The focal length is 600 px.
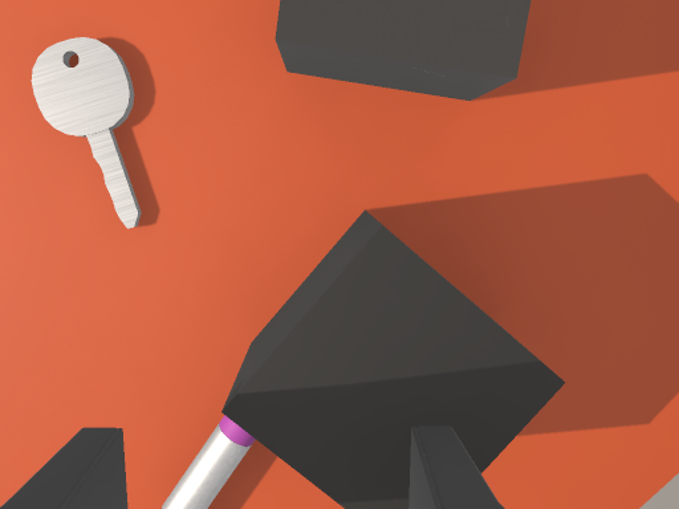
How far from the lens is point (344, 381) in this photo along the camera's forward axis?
0.376 feet

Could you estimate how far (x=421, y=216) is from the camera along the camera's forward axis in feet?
0.520

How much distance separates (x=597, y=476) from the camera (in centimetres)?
17.0

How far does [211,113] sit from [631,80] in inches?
4.29

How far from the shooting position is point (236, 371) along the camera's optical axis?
0.163 m

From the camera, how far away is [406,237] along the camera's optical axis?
0.522 feet

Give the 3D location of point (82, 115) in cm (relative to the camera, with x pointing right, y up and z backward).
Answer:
(-6.4, 3.5, -14.9)

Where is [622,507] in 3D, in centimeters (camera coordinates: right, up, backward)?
(8.1, -7.2, -17.1)

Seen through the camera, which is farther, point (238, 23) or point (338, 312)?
point (238, 23)

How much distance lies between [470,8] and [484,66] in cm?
1.1

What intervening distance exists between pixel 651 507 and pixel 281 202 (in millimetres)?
137

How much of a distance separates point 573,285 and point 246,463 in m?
0.102

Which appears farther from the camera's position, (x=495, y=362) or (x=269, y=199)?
(x=269, y=199)

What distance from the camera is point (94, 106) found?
0.488 ft

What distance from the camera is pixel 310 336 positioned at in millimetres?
113

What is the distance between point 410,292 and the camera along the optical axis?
4.44 inches
